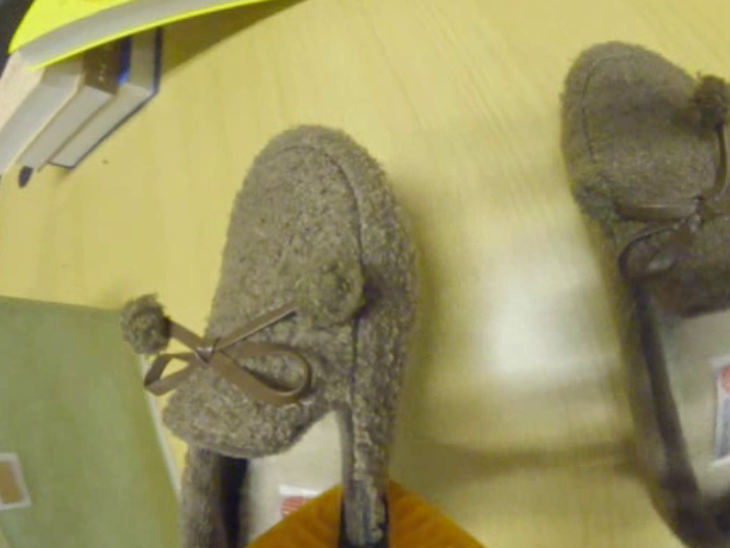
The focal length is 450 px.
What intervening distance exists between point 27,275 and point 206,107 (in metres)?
0.368

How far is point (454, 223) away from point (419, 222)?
0.019m

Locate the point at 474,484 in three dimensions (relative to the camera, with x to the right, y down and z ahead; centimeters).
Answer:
(5.5, 11.8, 19.6)

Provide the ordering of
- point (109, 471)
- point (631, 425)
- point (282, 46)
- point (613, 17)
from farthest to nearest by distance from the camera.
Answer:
1. point (282, 46)
2. point (109, 471)
3. point (613, 17)
4. point (631, 425)

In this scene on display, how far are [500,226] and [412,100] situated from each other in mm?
108

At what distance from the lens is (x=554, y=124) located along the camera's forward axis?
0.212 meters

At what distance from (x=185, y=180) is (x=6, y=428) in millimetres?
250

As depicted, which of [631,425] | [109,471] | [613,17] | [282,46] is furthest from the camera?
[282,46]

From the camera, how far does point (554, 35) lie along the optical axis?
0.220 metres

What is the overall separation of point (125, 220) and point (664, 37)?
1.477 feet

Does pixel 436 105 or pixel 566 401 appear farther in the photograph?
pixel 436 105

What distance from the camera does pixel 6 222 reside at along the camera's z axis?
550mm

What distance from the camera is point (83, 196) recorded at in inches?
16.59

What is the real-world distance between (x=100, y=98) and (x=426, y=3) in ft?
0.999

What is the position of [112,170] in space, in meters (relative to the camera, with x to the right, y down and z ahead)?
(-0.256, -0.126, 0.399)

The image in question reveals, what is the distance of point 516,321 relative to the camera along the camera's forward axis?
8.07 inches

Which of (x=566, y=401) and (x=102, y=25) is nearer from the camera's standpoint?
(x=566, y=401)

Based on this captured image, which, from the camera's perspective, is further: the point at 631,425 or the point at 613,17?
the point at 613,17

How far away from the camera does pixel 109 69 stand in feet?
1.123

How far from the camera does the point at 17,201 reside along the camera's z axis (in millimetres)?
536

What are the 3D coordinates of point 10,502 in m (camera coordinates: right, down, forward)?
(-0.211, 0.150, 0.167)

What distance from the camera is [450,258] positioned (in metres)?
0.226

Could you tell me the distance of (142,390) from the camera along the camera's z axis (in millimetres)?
297
